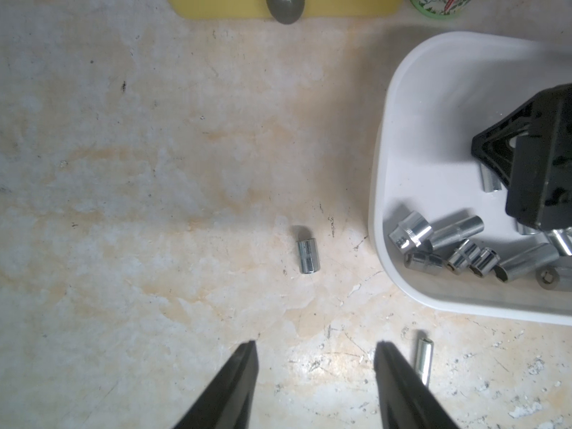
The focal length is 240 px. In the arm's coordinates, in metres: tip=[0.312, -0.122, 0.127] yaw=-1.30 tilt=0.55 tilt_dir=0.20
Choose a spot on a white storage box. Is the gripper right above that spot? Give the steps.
White storage box: pixel (467, 77)
Spot straight below the gripper: (316, 290)
Error right in the image ≈ 0.112 m
Error up in the image ≈ 0.155 m
Image right, in the arm's axes = (cos(yaw), sin(yaw)) = (cos(-1.30), sin(-1.30)) = (0.267, -0.964)
Image up, in the arm's axes = (-sin(yaw), cos(yaw)) = (0.964, 0.267)
Move = error right · image right + error up · image up = 0.112 · (0.267, -0.964) + 0.155 · (0.964, 0.267) = (0.179, -0.067) m
Goal = tip + move = (0.312, -0.122) + (0.179, -0.067) = (0.491, -0.189) m
Distance to move = √(0.179² + (-0.067)²) = 0.191 m
Lined up (within 0.02 m)? 0.191 ≥ 0.02, so no
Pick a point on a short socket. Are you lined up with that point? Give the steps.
Short socket: pixel (412, 231)
Spot straight below the gripper: (316, 290)
Error right in the image ≈ 0.075 m
Error up in the image ≈ 0.047 m
Image right, in the arm's axes = (cos(yaw), sin(yaw)) = (cos(-1.30), sin(-1.30)) = (0.267, -0.964)
Image up, in the arm's axes = (-sin(yaw), cos(yaw)) = (0.964, 0.267)
Move = error right · image right + error up · image up = 0.075 · (0.267, -0.964) + 0.047 · (0.964, 0.267) = (0.065, -0.060) m
Goal = tip + move = (0.312, -0.122) + (0.065, -0.060) = (0.377, -0.182) m
Distance to move = √(0.065² + (-0.060)²) = 0.088 m
Lined up (within 0.02 m)? 0.088 ≥ 0.02, so no
